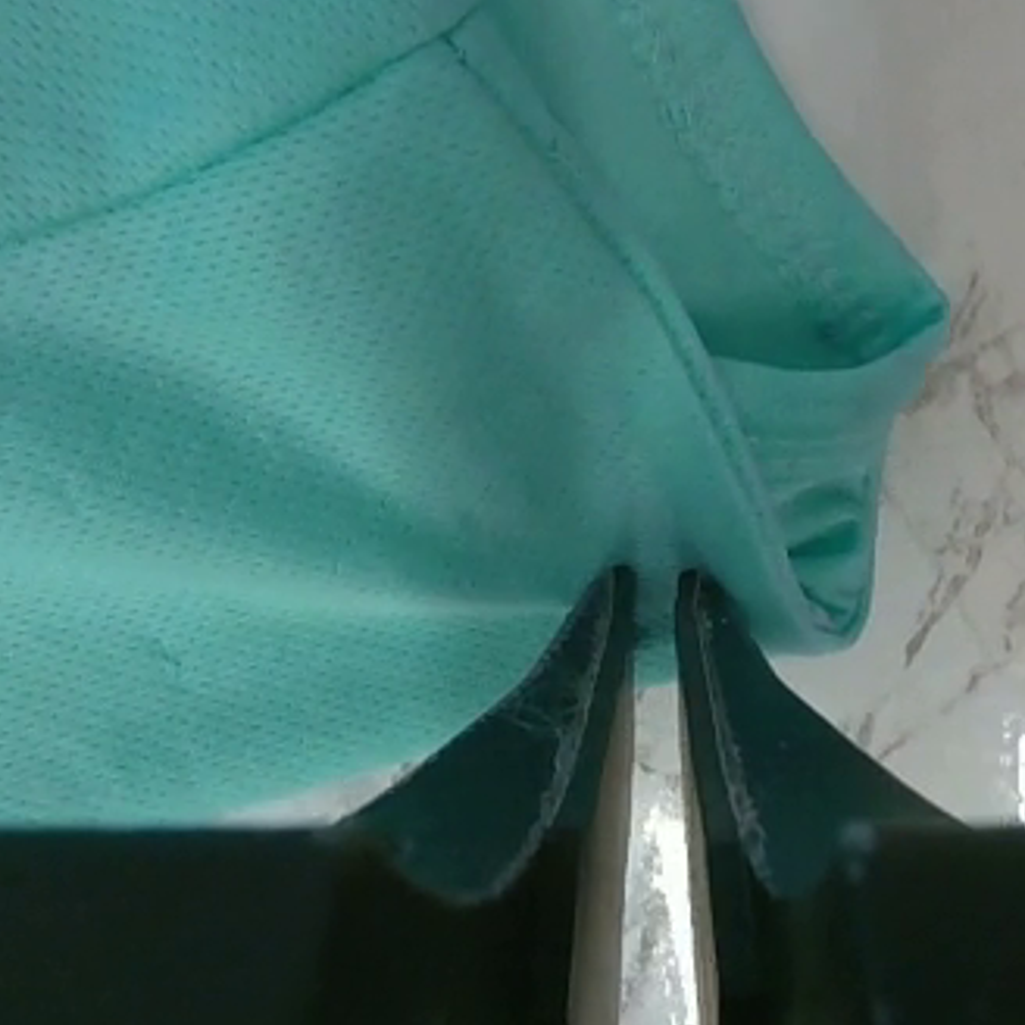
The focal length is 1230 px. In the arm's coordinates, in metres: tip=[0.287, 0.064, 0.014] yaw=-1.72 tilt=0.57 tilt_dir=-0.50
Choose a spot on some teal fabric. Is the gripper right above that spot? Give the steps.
Teal fabric: at (270, 232)
Going straight down, the gripper lands at: (653, 610)
Offset right in the picture ≈ -0.040 m
Offset up in the picture ≈ 0.048 m
Picture right, in the arm's axes = (cos(yaw), sin(yaw)) = (cos(-1.72), sin(-1.72)) = (-0.149, -0.989)
Picture up, in the arm's axes = (-sin(yaw), cos(yaw)) = (0.989, -0.149)
Move = offset right · picture right + offset up · picture up = -0.040 · (-0.149, -0.989) + 0.048 · (0.989, -0.149) = (0.053, 0.032) m
Target = tip + move = (0.287, 0.064) + (0.053, 0.032) = (0.340, 0.096) m
Distance to move = √(0.053² + 0.032²) = 0.062 m
Lined up (within 0.02 m)? 0.062 ≥ 0.02, so no
